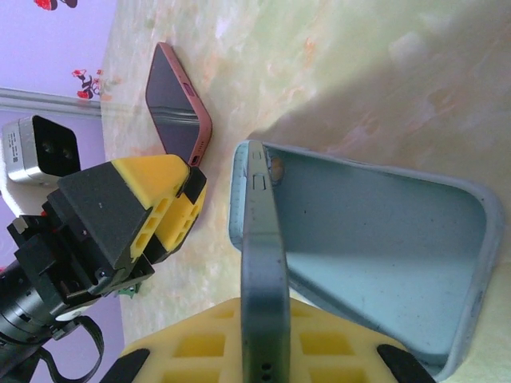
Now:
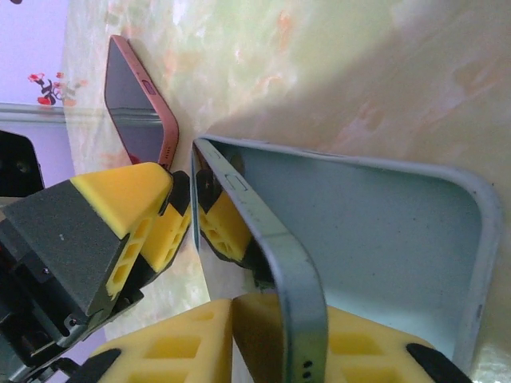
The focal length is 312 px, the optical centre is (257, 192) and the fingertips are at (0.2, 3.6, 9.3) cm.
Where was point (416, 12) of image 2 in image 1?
[406, 49]
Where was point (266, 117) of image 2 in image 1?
[288, 121]
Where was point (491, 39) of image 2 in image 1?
[454, 74]
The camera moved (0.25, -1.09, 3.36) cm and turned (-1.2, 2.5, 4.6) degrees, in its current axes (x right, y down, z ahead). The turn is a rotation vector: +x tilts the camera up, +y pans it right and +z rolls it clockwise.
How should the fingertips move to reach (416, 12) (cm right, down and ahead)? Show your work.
Same point in image 1: (406, 49)
Lens distortion: small
Corrected for the turn = (406, 49) rotated by (1.2, -2.5, -4.6) degrees = (379, 33)
Disparity in x = 379 - 416 = -37 px
Pixels from centre = 379 - 257 = 122 px
Depth = (focal length × move right - pixels from centre × move ahead) / disparity = (312 × 0.25 - 122 × 3.36) / (-37) = (78 - 409.92) / (-37) = -331.92 / (-37) = 9.0 cm
Right of the camera = (x - centre x) × depth / focal length = (416 - 257) × 9.0 / 312 = 4.6 cm
Down from the camera = (y - centre y) × depth / focal length = (12 - 192) × 9.0 / 312 = -5.2 cm
From the fingertips = (right, down, depth) - fingertips = (4.6, -5.2, 9.0) - (0.2, 3.6, 9.3) = (4.4, -8.8, -0.3) cm
If I closed now, would that point be between the fingertips? no
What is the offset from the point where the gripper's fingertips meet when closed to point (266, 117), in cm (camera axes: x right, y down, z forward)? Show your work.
Same point in image 1: (288, 121)
Lens distortion: small
Corrected for the turn = (288, 121) rotated by (1.2, -2.5, -4.6) degrees = (268, 113)
Disparity in y = 113 - 117 = -4 px, too small to triangulate
Depth by eye ≈ 14.5 cm
Right of the camera = (x - centre x) × depth / focal length = (266 - 257) × 14.5 / 312 = 0.4 cm
Down from the camera = (y - centre y) × depth / focal length = (117 - 192) × 14.5 / 312 = -3.5 cm
From the fingertips = (right, down, depth) - fingertips = (0.4, -3.5, 14.5) - (0.2, 3.6, 9.3) = (0.2, -7.1, 5.2) cm
If I closed now, would that point be between the fingertips? no
